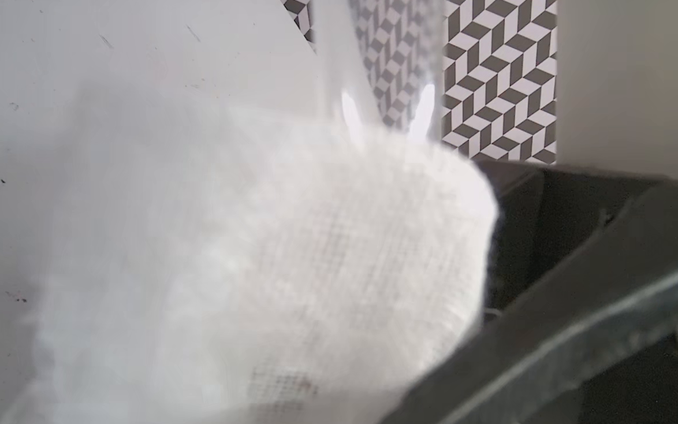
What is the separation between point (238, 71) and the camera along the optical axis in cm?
42.4

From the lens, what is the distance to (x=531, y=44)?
0.536m

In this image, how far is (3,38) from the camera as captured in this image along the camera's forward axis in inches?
9.85

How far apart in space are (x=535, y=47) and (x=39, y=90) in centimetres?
54.7

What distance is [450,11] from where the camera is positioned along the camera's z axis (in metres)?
0.560

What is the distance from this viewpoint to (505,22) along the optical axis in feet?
1.769

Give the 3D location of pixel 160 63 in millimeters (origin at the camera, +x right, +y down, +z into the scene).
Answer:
(-144, -111, 340)

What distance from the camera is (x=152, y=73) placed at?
329mm

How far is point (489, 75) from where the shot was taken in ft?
1.865

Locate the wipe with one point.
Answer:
(257, 276)

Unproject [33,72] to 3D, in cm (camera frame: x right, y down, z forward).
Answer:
(-18.1, -7.6, 25.3)

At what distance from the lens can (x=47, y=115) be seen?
24.6 cm
